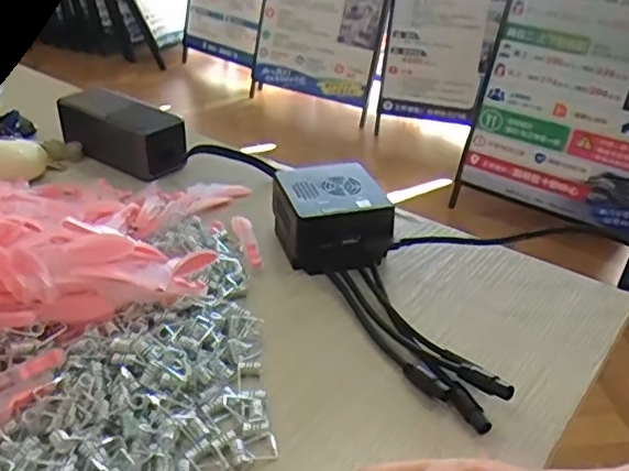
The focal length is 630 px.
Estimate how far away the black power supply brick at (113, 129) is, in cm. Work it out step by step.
Endpoints: (57, 106), (187, 156)
Real span ≈ 13.3 cm
Span in pixels = sqrt((187 - 57)^2 + (156 - 106)^2) = 139 px
Distance = focal length * real span / span in pixels = 630 * 13.3 / 139 = 60.3 cm
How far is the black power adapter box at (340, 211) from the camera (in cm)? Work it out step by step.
Endpoints: (274, 218), (394, 218)
Real span ≈ 9.2 cm
Span in pixels = 394 - 274 = 120 px
Distance = focal length * real span / span in pixels = 630 * 9.2 / 120 = 48.3 cm
